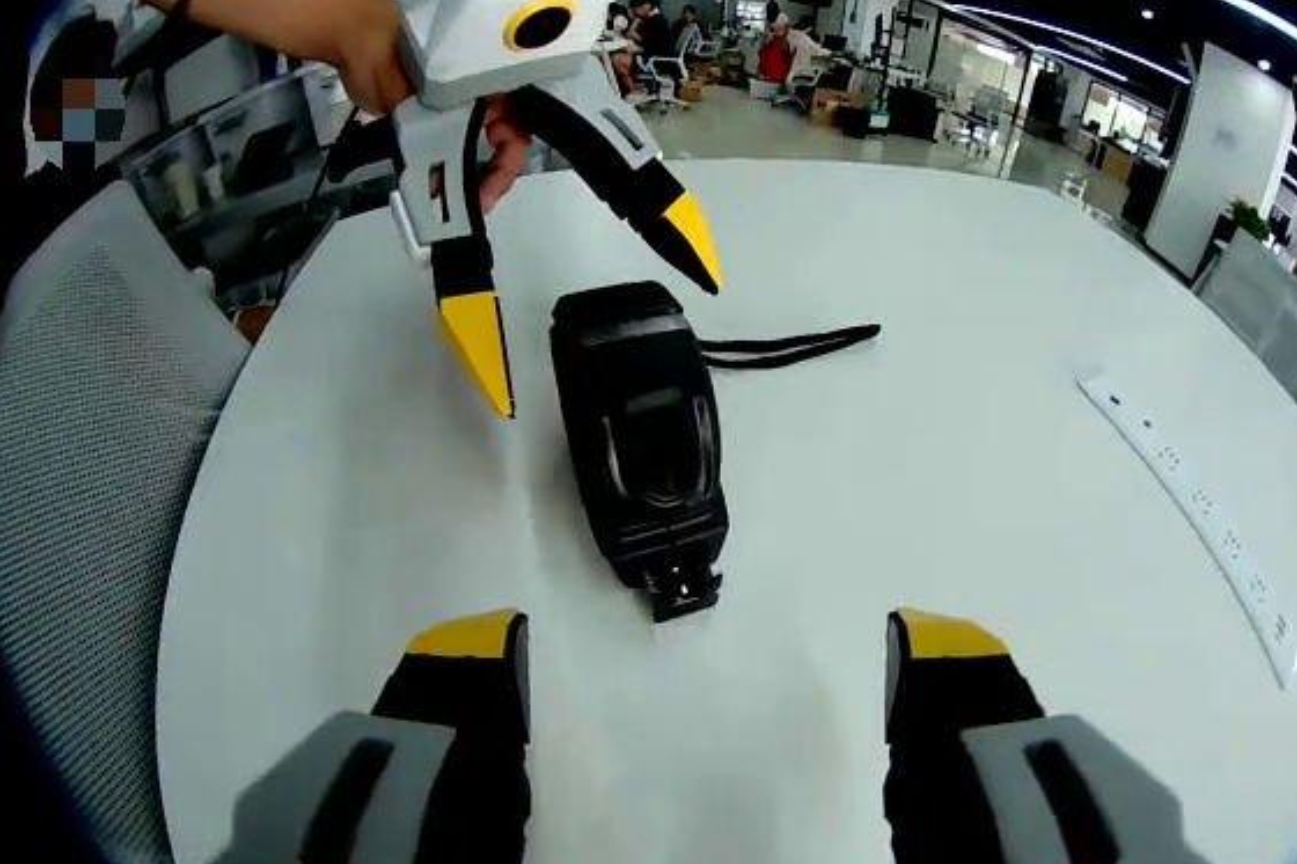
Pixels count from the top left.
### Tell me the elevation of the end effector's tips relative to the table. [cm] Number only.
3.7

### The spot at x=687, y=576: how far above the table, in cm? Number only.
1.8

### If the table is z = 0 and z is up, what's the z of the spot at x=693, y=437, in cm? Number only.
6.3

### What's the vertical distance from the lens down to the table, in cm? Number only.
16.7

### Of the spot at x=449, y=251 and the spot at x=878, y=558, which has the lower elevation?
spot at x=878, y=558

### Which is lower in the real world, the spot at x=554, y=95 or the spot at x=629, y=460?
spot at x=629, y=460

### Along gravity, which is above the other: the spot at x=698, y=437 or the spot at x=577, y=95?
spot at x=577, y=95

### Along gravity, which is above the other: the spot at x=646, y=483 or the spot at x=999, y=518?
spot at x=646, y=483

